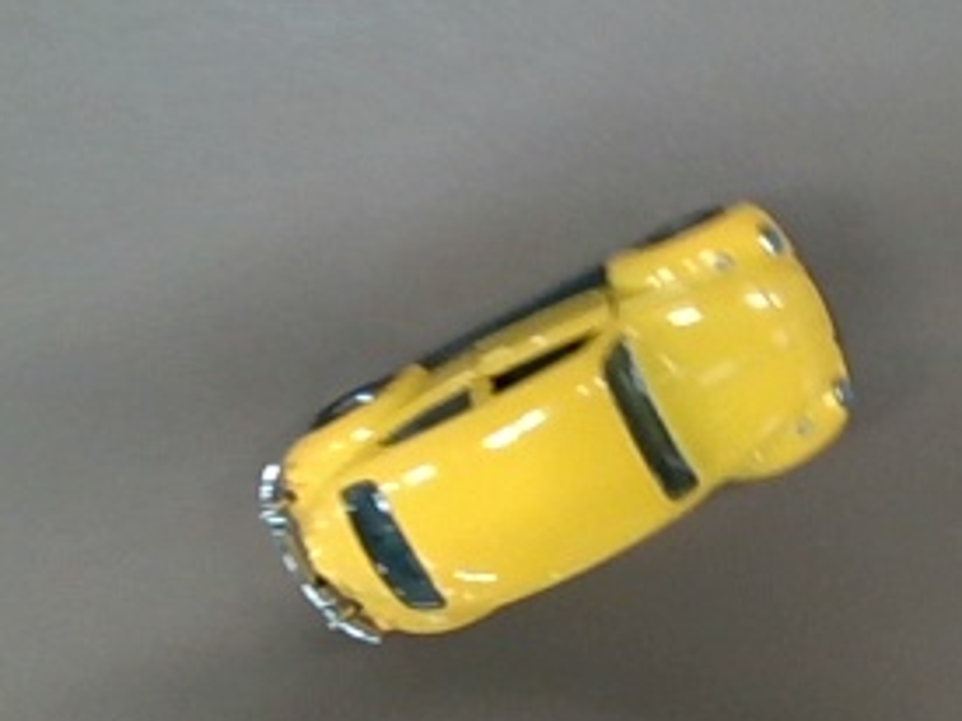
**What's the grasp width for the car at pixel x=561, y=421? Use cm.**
~4.8 cm

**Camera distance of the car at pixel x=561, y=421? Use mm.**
~229 mm

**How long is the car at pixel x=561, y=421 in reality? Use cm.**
~11.2 cm

